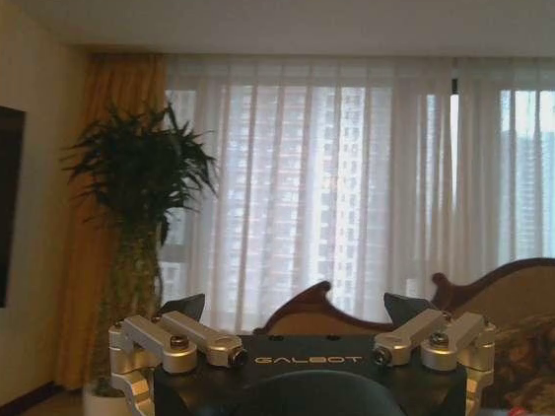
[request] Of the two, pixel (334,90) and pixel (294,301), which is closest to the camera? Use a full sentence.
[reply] In this photo, of pixel (334,90) and pixel (294,301), the one closer to the camera is pixel (294,301).
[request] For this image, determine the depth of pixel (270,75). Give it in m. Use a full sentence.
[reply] In this image, the depth of pixel (270,75) is roughly 2.67 m.
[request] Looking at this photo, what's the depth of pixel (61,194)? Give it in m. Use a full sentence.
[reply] The camera sees pixel (61,194) at a depth of 2.45 m.
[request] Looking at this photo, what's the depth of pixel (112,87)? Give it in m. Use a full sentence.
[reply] The camera's distance to pixel (112,87) comes out to 2.61 m.
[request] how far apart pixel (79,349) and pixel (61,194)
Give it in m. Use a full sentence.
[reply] Going straight from pixel (79,349) to pixel (61,194) covers 0.99 m.
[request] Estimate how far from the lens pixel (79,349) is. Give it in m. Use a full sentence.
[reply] From the viewpoint of this photo, pixel (79,349) is 2.45 m away.
